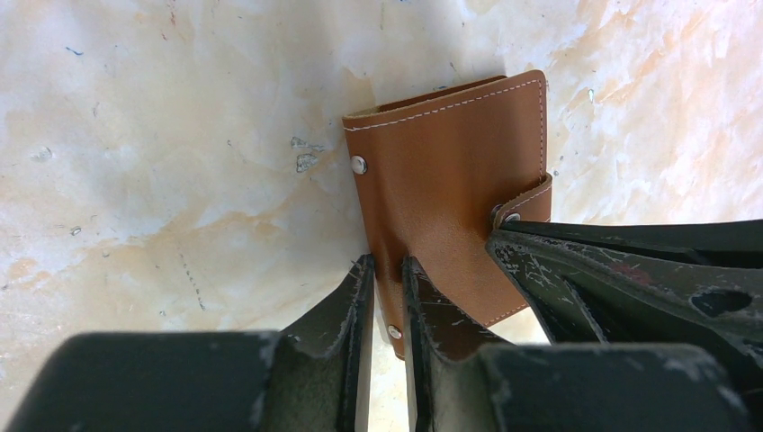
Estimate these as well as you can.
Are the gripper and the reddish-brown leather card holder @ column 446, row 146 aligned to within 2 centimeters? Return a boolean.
false
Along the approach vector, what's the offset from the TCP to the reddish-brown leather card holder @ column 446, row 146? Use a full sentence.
The fingertips would draw even with the reddish-brown leather card holder @ column 446, row 146 after a forward move of 2.7 centimeters.
